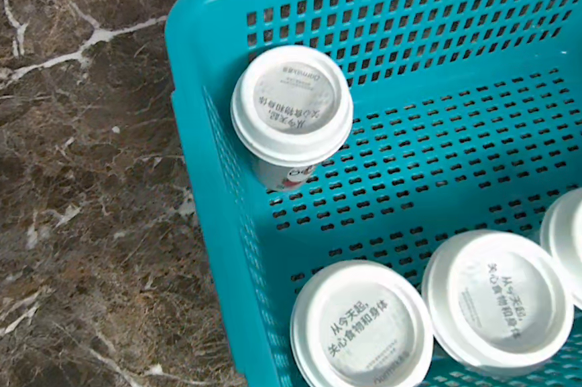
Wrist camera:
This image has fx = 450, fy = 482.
Would shoving the turquoise basket at (559, 46) rightward bring it closer to the middle of the picture?
A) yes
B) no
=> B
Compared with the spot now at the image centre, does the turquoise basket at (559, 46) slip out of the picture later or earlier when the camera turns left?
A) later
B) earlier
=> B
